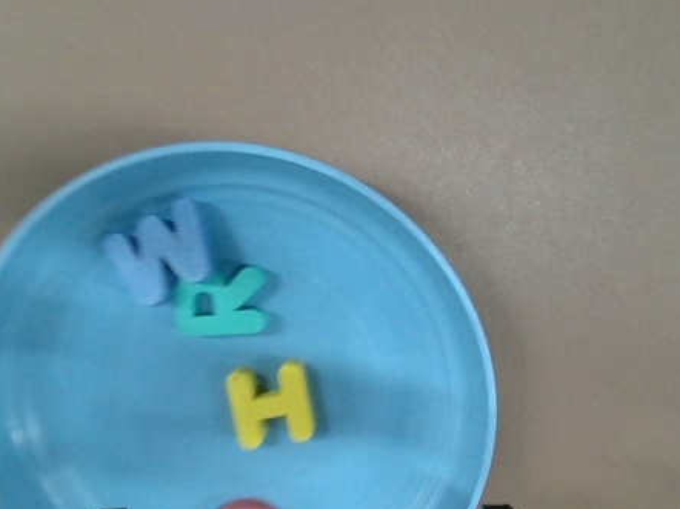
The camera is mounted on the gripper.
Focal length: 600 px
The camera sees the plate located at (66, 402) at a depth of 9.2 inches.
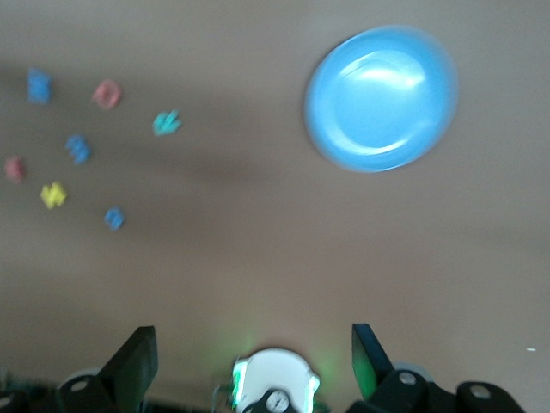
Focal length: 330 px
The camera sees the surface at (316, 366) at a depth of 28.1 inches.
